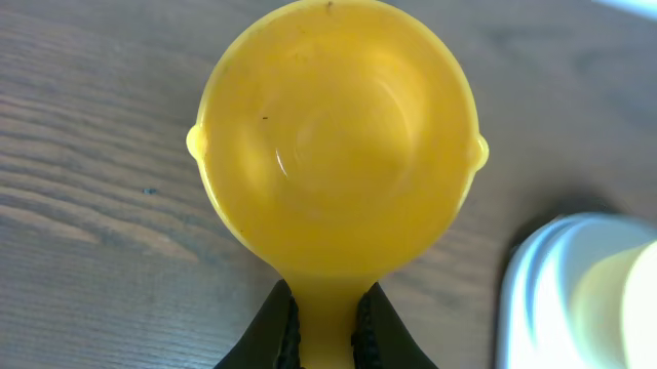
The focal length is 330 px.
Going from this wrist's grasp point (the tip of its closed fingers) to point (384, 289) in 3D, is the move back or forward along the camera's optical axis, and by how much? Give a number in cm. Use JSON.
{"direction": "forward", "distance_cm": 13.2}

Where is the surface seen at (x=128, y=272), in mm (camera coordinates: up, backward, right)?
(-53, -200, -122)

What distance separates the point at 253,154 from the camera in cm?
9.1

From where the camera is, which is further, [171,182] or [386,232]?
[171,182]

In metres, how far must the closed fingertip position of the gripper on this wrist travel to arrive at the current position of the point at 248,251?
0.13

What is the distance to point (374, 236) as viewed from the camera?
9.3 cm

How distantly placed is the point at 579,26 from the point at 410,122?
37.4 cm

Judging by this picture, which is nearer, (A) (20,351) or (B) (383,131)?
(B) (383,131)

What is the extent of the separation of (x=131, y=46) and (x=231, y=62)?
21.4cm

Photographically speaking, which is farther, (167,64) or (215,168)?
(167,64)

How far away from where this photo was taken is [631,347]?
15.8cm

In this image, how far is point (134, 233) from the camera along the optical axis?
207mm

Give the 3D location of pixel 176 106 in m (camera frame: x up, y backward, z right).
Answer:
(0.056, -0.236, -0.110)

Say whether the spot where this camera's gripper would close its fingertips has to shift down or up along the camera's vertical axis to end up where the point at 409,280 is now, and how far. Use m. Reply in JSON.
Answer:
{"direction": "down", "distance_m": 0.033}

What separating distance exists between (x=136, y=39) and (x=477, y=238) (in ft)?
0.97

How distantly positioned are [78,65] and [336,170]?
23.8 centimetres

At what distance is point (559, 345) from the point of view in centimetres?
19.7

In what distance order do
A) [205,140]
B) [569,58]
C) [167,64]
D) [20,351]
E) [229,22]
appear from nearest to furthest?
[205,140]
[20,351]
[167,64]
[229,22]
[569,58]

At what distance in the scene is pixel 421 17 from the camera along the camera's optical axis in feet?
1.00

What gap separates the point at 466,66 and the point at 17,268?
1.170 ft

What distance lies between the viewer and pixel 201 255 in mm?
211

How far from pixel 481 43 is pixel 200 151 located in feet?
1.03

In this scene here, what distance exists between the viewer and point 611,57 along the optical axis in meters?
0.34

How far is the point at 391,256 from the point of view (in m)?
0.09

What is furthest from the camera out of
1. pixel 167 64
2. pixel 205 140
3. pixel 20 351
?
pixel 167 64

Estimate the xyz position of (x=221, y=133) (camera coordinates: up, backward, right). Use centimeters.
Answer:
(1.3, -8.4, -2.8)

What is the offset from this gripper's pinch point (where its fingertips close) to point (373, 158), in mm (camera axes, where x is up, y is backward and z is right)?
(41, -1, 13)
